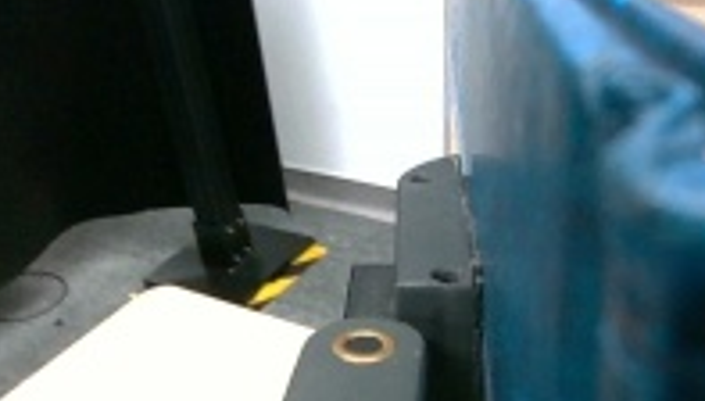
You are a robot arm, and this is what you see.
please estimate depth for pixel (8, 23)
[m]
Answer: 1.62
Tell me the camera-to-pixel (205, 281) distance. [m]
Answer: 1.87
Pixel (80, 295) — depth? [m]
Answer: 1.93
